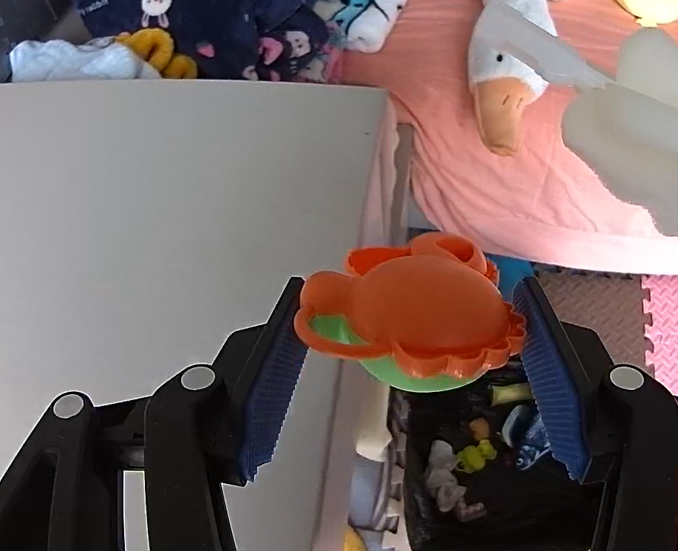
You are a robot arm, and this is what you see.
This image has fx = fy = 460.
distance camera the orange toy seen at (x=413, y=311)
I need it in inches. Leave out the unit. 3.8
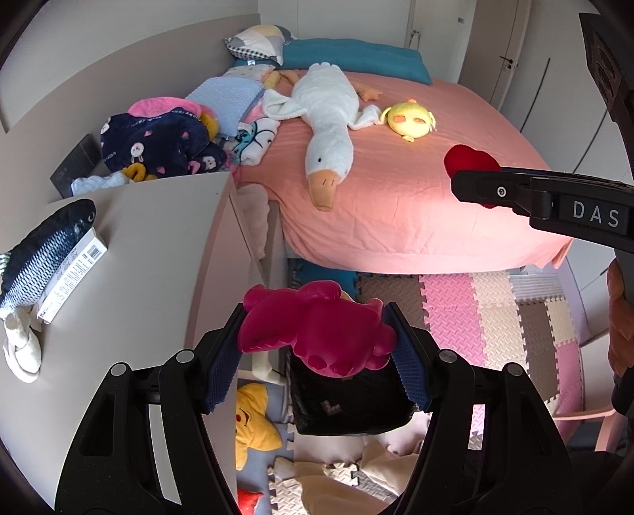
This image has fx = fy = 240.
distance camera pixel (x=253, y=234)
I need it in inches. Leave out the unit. 22.6
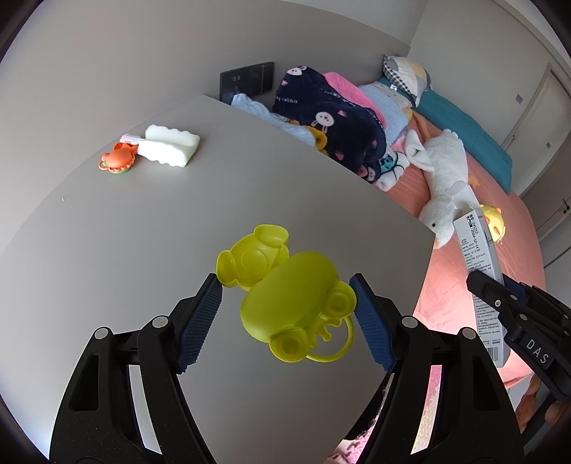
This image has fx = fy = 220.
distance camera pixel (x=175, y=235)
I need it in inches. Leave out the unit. 8.1
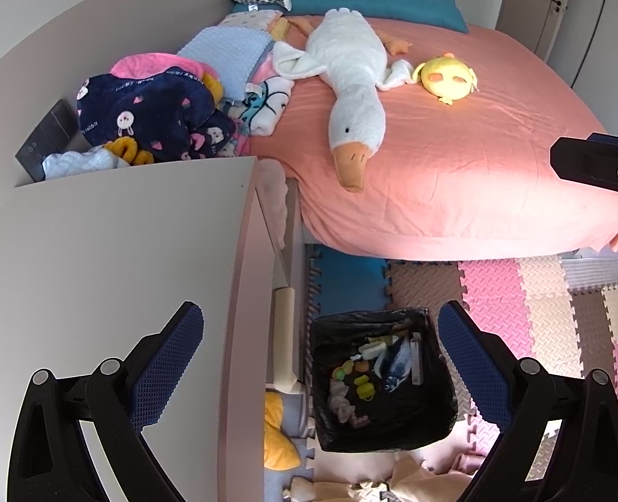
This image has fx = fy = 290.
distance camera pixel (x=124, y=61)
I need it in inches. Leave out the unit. 16.3
